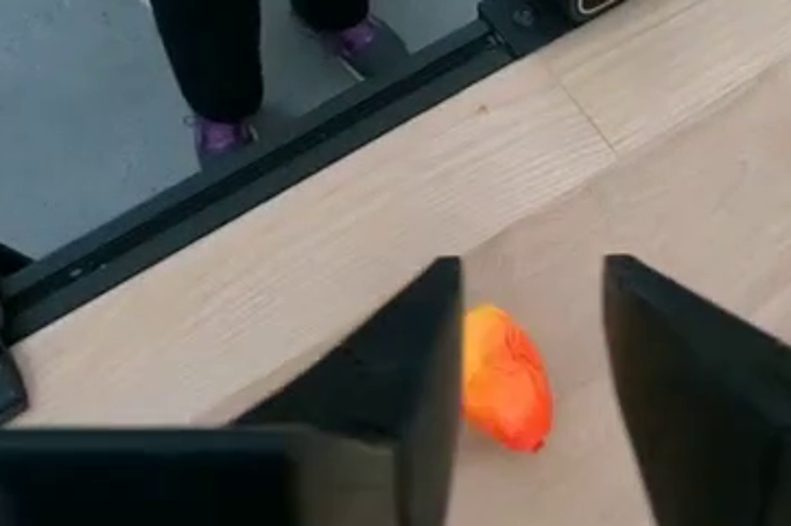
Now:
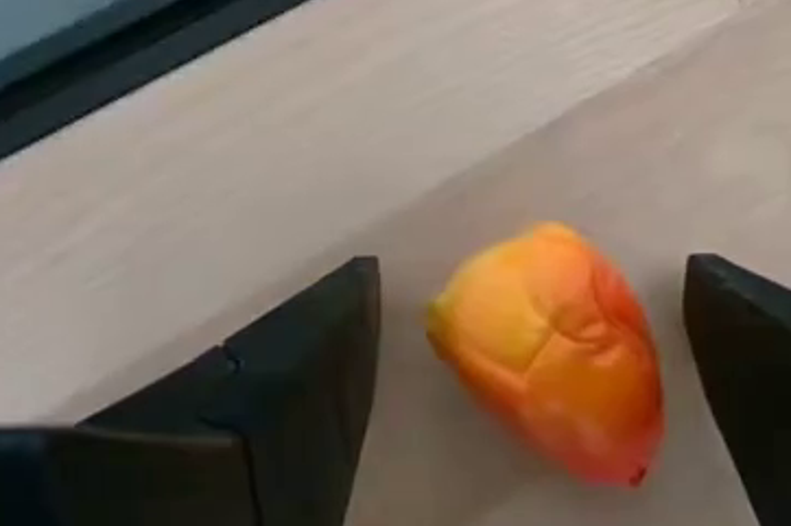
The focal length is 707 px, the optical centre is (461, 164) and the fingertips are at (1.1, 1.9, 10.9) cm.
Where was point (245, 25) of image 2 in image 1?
[300, 176]
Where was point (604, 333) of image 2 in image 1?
[512, 366]
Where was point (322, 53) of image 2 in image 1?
[349, 194]
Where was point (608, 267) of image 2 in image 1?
[517, 330]
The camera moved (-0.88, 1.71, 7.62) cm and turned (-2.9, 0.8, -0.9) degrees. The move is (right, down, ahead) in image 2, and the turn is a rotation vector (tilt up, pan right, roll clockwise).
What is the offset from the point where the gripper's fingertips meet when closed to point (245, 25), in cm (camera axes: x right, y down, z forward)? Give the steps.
In image 1: (300, 176)
Lens distortion: small
With the camera's turn undone = (300, 176) rotated by (2.9, -0.8, 0.9) degrees = (290, 138)
Disparity in y = 138 - 25 = 113 px
Pixels from centre = 138 - 164 = -26 px
Depth = (focal length · move down - pixels from centre · move ahead) / disparity = (707 · 1.71 - (-26) · 7.62) / 113 = (1208.97 - (-198.12)) / 113 = 1407.09 / 113 = 12.5 cm
Right of the camera = (x - centre x) · depth / focal length = (245 - 461) · 12.5 / 707 = -3.8 cm
Down from the camera = (y - centre y) · depth / focal length = (25 - 164) · 12.5 / 707 = -2.5 cm
From the fingertips = (right, down, depth) - fingertips = (-3.8, -2.5, 12.5) - (1.1, 1.9, 10.9) = (-4.9, -4.4, 1.6) cm
Between the fingers? no
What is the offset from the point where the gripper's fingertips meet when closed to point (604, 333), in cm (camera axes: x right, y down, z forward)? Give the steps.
In image 1: (512, 366)
Lens distortion: small
With the camera's turn undone = (512, 366) rotated by (2.9, -0.8, 0.9) degrees = (499, 328)
Disparity in x = 499 - 604 = -105 px
Pixels from centre = 499 - 461 = 38 px
Depth = (focal length · move right - pixels from centre · move ahead) / disparity = (707 · (-0.88) - 38 · 7.62) / (-105) = (-622.16 - 289.56) / (-105) = -911.72 / (-105) = 8.7 cm
Right of the camera = (x - centre x) · depth / focal length = (604 - 461) · 8.7 / 707 = 1.8 cm
Down from the camera = (y - centre y) · depth / focal length = (333 - 164) · 8.7 / 707 = 2.1 cm
From the fingertips = (right, down, depth) - fingertips = (1.8, 2.1, 8.7) - (1.1, 1.9, 10.9) = (0.7, 0.2, -2.2) cm
Between the fingers? yes
